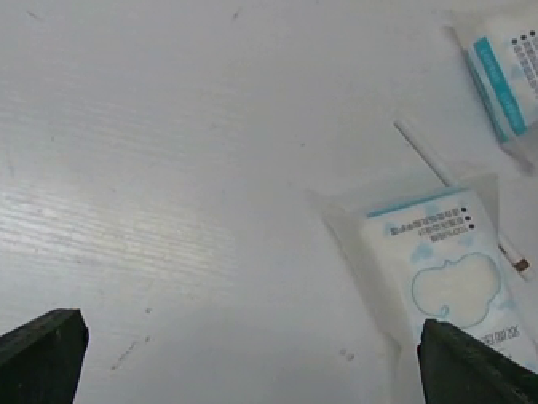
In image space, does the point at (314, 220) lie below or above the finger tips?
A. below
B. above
B.
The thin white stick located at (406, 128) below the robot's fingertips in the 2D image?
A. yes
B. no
B.
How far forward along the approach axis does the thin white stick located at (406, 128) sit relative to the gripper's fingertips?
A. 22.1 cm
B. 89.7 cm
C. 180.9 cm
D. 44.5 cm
A.
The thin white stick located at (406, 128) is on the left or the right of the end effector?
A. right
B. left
A.
